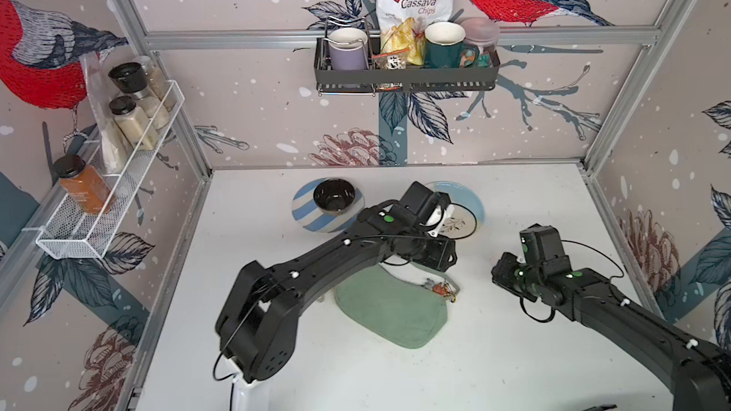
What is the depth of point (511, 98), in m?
1.141
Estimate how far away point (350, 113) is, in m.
1.160
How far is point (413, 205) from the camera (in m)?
0.689
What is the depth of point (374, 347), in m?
0.883
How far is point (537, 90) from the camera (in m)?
1.113
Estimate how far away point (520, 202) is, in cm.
114.3
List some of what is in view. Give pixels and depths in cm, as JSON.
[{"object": "green mug", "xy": [446, 44], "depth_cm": 80.7}, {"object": "pink lidded jar", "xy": [483, 34], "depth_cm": 86.0}]
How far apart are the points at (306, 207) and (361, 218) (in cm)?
52.7
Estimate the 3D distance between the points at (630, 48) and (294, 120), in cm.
89.3
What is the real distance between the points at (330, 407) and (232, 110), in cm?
78.5
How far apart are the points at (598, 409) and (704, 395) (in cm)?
28.4
